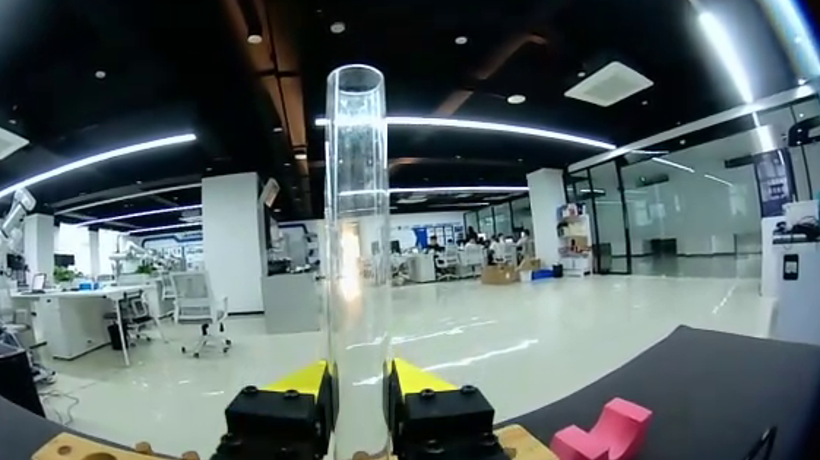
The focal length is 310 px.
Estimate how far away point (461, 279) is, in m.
6.015
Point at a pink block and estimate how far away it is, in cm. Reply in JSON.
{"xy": [594, 454], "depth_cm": 11.7}
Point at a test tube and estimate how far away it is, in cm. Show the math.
Pixel: (355, 126)
Edge pixels: (330, 285), (390, 285)
Span in pixels = 390 − 330 = 60 px
True span ≈ 1.9 cm
Depth = focal length × true span ÷ span in pixels = 310 × 1.9 ÷ 60 = 9.8 cm
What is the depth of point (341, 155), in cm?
9.8
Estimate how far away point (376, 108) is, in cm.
10.1
